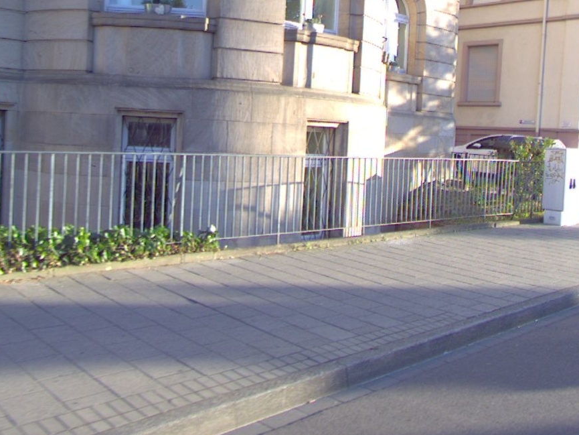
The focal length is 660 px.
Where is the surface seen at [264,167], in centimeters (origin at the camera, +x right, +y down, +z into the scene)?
(-35, -67, 932)

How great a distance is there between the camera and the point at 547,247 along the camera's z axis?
949 cm

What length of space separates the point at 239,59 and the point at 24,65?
122 inches

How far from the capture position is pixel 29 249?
5587mm

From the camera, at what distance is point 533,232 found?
1091 centimetres

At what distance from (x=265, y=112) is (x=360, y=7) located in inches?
106

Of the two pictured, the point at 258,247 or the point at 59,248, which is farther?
the point at 258,247

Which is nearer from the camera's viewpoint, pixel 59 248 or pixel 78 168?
pixel 59 248

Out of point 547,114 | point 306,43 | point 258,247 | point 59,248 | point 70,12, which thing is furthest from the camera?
point 547,114

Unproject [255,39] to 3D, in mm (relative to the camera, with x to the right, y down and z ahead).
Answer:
(-481, -2373, 9115)

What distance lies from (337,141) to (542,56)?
1595 cm

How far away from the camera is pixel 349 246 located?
8.41m

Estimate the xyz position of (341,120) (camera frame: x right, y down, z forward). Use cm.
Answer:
(78, -143, 1036)

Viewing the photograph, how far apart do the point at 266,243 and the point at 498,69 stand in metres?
19.7

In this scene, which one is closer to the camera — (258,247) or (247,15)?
(258,247)

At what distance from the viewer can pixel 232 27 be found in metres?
8.95

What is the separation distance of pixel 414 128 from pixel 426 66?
5.02ft

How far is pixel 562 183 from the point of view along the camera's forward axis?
1254 centimetres

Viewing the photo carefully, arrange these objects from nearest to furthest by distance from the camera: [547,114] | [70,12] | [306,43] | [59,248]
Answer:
[59,248] → [70,12] → [306,43] → [547,114]

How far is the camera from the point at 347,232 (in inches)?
420

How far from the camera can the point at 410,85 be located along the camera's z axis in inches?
628

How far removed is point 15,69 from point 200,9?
9.09ft

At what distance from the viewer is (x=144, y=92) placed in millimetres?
8664
